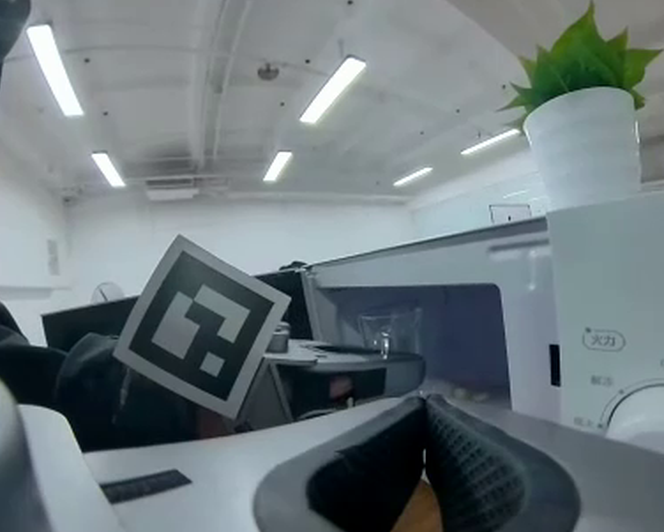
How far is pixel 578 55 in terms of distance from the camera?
0.362 ft

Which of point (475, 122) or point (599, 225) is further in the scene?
point (475, 122)

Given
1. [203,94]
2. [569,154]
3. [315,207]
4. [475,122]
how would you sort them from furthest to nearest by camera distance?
[315,207], [475,122], [203,94], [569,154]

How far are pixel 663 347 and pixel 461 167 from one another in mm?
6216

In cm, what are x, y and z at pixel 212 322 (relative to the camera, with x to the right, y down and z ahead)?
(-5.8, 2.6, 13.2)

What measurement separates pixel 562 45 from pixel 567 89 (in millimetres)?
37

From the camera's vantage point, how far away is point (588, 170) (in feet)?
0.428

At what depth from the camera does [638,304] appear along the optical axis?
4.3 centimetres

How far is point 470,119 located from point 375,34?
9.237 ft

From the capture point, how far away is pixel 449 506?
0.243 ft

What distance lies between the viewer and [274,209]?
622.7 centimetres

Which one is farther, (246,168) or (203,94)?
(246,168)

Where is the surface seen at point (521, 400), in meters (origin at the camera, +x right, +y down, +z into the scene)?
(0.100, 0.078, 0.113)

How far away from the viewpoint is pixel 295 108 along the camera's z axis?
4.195 metres

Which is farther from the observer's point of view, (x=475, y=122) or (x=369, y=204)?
(x=369, y=204)

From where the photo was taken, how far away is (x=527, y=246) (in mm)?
102

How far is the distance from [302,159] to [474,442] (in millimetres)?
6144

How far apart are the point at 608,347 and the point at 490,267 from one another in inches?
3.01

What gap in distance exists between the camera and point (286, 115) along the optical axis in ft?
14.326

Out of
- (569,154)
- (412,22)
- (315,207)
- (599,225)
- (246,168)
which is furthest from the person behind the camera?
(315,207)

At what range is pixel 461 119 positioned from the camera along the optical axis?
14.413 feet

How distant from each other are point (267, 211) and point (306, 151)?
5.185ft

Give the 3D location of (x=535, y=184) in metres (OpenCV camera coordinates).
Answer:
(4.015, -1.725, 4.207)
